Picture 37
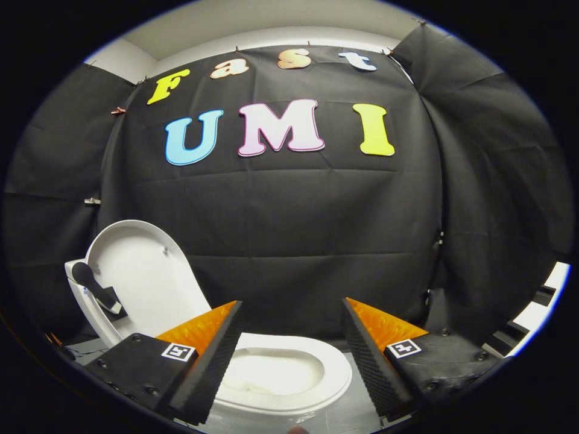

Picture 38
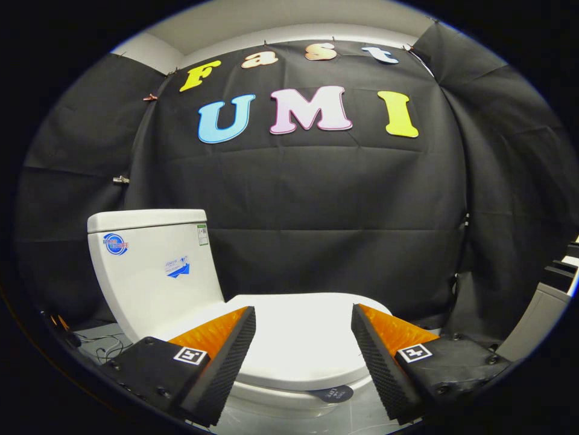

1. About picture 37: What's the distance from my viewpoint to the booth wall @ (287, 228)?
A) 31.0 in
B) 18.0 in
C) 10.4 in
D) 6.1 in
A)
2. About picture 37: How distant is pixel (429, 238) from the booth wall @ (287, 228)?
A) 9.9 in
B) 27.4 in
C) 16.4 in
B)
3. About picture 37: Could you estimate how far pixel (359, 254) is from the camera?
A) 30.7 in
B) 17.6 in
A)
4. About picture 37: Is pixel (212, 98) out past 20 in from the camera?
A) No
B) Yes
B)
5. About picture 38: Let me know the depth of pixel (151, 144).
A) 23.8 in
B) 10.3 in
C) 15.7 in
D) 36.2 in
D)
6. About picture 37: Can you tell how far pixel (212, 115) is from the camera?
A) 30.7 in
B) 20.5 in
A)
